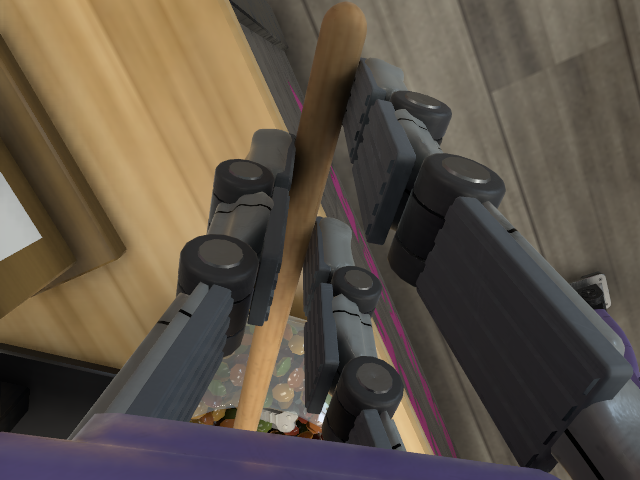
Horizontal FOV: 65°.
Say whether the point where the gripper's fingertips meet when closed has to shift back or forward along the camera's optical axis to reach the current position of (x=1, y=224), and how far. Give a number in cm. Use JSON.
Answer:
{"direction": "forward", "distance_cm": 15.9}

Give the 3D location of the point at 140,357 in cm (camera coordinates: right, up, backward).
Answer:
(-2.8, -1.8, -7.9)

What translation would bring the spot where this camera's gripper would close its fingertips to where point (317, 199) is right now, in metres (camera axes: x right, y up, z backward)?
(0.003, 0.000, -0.013)

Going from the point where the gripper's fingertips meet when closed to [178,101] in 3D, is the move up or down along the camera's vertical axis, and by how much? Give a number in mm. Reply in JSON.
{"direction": "up", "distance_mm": 83}

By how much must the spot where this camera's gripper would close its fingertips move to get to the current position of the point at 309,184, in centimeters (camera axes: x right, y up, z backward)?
(0.0, 0.4, -0.9)

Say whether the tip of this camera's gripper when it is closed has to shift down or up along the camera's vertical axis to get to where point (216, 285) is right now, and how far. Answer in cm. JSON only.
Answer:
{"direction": "down", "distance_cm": 2.1}

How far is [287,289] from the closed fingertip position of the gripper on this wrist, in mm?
45

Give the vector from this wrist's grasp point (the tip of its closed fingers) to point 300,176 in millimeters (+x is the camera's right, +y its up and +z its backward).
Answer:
(-3, 6, -7)

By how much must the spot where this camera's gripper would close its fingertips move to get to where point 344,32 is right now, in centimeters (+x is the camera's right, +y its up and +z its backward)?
(1.0, 4.1, 1.6)

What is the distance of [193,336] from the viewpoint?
79 mm

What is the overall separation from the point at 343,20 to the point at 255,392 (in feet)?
0.48

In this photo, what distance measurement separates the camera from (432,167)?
8.5 cm

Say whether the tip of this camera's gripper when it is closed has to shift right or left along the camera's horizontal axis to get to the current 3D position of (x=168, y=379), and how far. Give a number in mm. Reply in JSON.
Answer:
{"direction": "left", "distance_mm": 18}

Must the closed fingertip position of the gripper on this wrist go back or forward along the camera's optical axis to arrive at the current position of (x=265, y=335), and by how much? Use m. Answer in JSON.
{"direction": "forward", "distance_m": 0.044}

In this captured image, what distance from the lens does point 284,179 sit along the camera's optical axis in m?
0.13

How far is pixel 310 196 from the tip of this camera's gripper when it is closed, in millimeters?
11

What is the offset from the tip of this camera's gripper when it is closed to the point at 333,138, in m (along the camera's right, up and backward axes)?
(0.007, 0.017, -0.002)

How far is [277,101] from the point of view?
58.3cm
